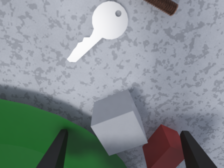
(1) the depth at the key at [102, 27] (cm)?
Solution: 11.2
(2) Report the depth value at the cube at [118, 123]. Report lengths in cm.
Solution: 11.2
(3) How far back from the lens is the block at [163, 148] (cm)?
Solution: 13.4
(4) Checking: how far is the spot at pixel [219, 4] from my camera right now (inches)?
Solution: 4.3
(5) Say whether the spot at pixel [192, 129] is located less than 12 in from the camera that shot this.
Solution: yes
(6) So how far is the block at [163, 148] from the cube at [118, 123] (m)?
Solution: 0.049
